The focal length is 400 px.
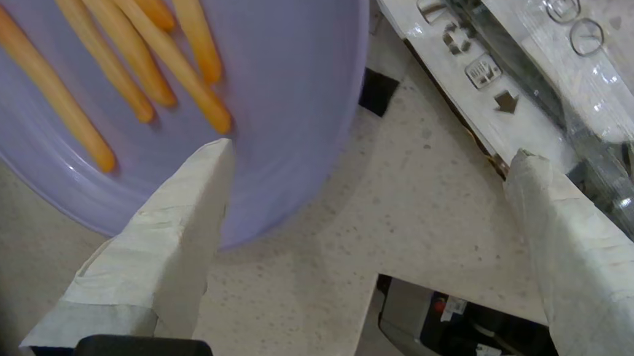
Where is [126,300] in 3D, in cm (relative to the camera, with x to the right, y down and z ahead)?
(-3.5, 2.3, 7.4)

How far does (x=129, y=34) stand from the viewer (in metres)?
0.17

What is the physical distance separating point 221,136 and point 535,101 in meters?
0.13

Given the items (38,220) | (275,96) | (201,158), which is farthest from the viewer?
(38,220)

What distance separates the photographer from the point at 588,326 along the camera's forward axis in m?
0.08

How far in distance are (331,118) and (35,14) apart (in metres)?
0.15

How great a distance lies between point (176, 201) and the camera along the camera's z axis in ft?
0.32

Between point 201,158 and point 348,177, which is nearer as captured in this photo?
point 201,158

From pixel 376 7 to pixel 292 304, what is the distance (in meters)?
0.15

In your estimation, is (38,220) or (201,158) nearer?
(201,158)

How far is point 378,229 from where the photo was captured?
18.2 cm

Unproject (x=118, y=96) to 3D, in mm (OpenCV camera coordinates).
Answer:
(-95, -39, 195)

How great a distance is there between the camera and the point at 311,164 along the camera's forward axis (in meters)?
0.15

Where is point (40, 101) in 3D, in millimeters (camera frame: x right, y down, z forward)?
(-137, -38, 202)

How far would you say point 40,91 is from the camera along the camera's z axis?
0.662 feet

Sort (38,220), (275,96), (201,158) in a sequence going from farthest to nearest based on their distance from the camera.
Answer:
(38,220) > (275,96) > (201,158)

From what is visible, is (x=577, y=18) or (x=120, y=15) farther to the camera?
(x=120, y=15)

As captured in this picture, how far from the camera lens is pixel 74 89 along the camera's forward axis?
0.20 m

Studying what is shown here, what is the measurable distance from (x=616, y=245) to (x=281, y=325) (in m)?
0.17

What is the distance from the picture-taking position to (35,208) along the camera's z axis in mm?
248

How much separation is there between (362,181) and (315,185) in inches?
1.23

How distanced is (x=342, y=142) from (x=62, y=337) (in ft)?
0.32

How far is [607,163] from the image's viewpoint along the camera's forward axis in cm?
13.7
